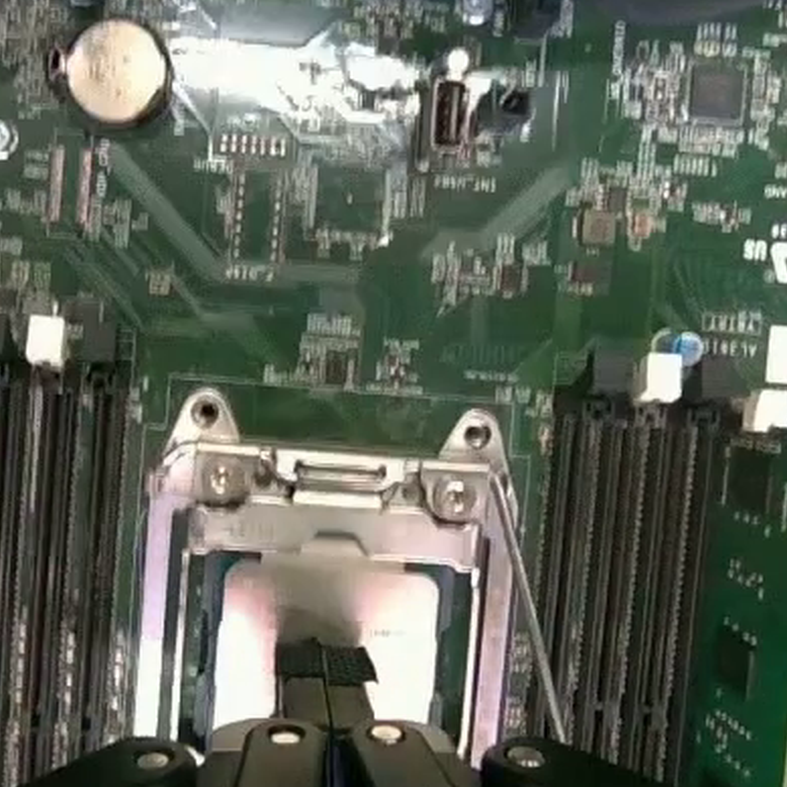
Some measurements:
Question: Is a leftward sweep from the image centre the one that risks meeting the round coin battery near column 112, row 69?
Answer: Yes

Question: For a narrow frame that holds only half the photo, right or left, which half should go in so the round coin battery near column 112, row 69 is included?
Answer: Left

